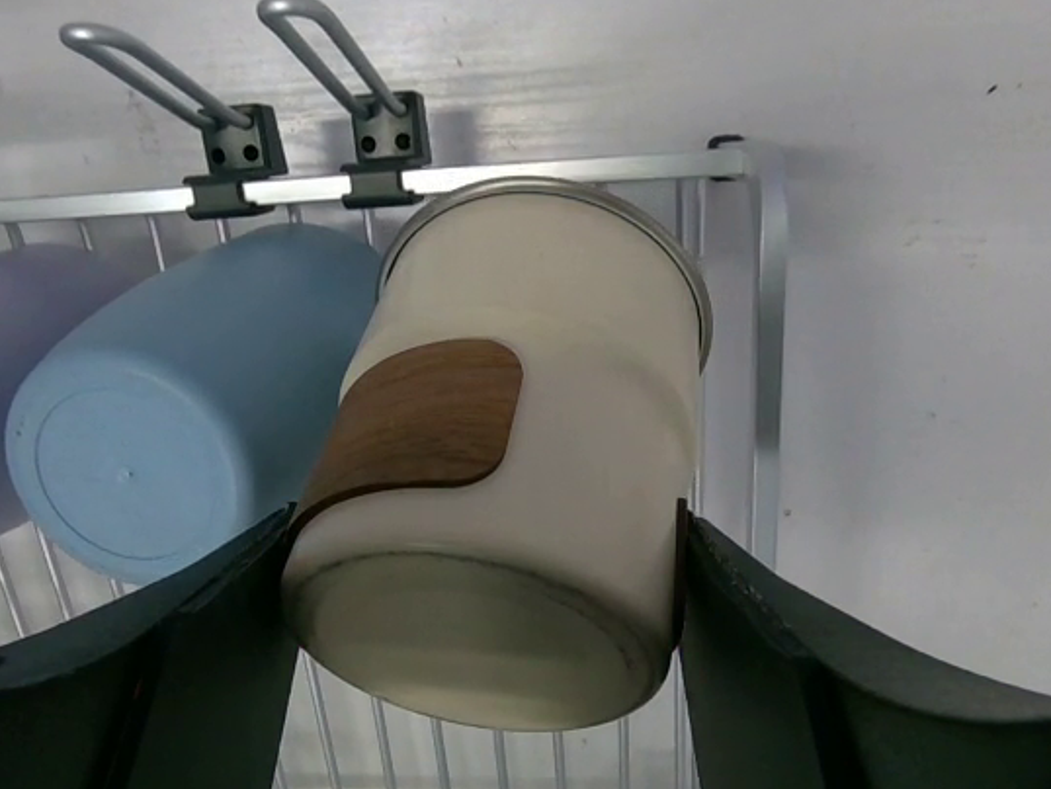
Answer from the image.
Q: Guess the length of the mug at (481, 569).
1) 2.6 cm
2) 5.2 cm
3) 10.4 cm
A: 3) 10.4 cm
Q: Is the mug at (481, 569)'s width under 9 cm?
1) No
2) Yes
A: 2) Yes
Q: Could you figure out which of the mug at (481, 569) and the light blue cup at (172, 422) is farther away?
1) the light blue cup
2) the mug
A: 1) the light blue cup
